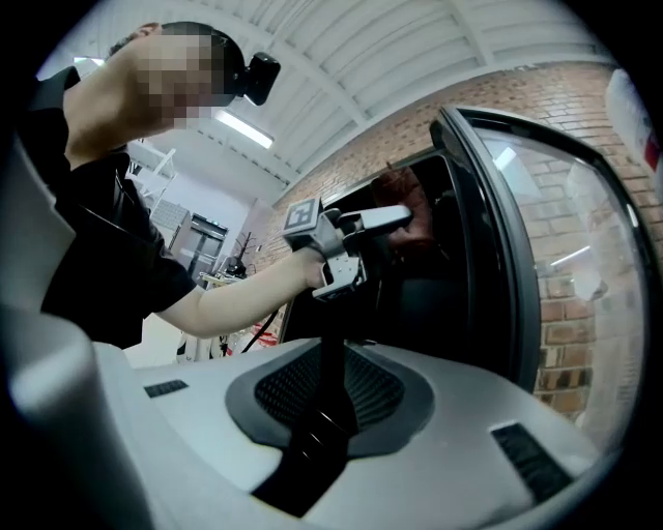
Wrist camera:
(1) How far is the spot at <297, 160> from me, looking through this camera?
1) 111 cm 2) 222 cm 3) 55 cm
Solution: 2
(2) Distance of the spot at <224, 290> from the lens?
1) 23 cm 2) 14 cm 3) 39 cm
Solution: 1
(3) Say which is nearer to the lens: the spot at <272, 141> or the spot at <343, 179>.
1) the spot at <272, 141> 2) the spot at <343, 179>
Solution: 2
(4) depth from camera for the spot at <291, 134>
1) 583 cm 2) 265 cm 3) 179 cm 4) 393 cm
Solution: 3
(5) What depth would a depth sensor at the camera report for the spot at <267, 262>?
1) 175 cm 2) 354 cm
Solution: 1
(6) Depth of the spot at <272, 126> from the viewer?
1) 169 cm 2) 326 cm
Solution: 1
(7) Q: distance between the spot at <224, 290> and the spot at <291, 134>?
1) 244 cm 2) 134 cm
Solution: 1
